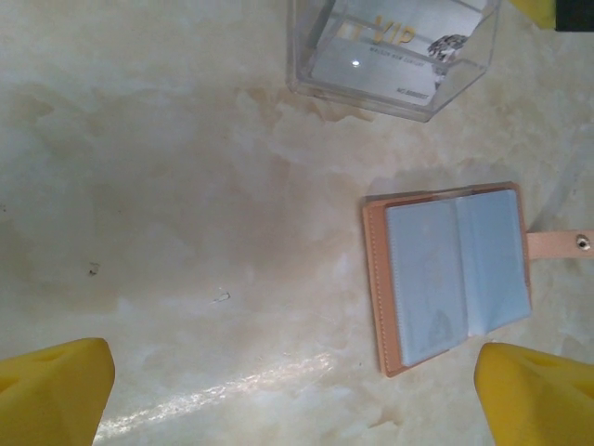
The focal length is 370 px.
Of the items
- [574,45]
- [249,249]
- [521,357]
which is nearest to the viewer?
[521,357]

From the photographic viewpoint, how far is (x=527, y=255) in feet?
0.963

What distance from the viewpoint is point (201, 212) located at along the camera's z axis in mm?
170

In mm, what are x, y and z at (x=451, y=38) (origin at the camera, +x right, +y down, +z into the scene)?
(89, -104, 200)

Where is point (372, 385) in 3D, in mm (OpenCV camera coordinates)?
(48, 94, 215)

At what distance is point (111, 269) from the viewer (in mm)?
151

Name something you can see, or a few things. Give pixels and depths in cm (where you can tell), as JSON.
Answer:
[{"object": "card holder", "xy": [455, 274], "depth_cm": 23.9}, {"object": "clear box", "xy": [371, 107]}]

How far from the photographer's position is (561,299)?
318 mm

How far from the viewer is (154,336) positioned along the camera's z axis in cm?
15.8

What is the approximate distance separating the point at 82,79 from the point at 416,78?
0.173m

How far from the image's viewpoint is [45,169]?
14.1 cm

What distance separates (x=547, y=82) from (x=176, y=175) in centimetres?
33.4

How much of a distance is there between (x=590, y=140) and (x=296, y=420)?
1.249ft

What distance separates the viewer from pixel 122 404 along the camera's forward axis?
0.497 ft

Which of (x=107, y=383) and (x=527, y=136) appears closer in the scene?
(x=107, y=383)

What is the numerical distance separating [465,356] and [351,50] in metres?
0.215

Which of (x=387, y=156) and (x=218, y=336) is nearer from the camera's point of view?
(x=218, y=336)

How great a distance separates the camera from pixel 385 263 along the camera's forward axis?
0.216 m
